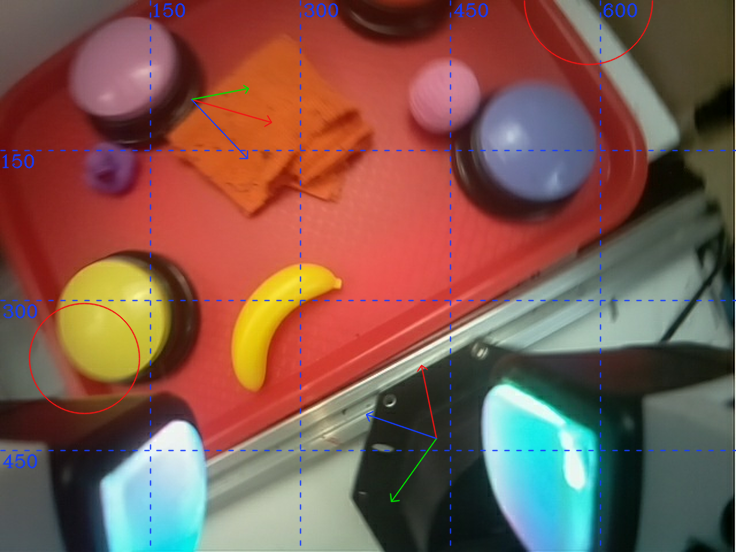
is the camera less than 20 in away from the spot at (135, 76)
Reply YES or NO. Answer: YES
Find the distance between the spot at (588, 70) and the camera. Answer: 9.7 in
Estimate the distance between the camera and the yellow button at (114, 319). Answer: 8.3 in
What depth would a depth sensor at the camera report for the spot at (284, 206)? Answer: 9.9 in
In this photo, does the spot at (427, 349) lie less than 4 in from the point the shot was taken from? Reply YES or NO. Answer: NO
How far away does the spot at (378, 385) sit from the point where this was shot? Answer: 9.3 in
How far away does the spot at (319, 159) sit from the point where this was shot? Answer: 9.4 in
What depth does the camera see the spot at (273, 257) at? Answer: 9.8 in
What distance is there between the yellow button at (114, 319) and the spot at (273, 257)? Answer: 3.9 in
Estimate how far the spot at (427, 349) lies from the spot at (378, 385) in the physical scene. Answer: 1.5 in
